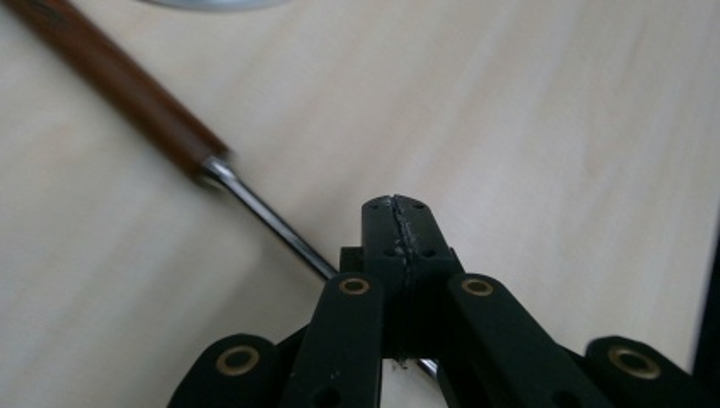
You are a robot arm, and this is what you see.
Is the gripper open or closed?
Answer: The gripper is closed.
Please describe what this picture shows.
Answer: A black gripper is positioned above a pale wood-grain surface on which lies an implement with a brown handle and a shiny metal shaft, with part of a rounded, silvery object visible at the top edge.
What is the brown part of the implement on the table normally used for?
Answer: It is normally used for holding the implement.
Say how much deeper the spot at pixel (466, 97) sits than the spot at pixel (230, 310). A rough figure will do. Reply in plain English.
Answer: Something like 4 cm.
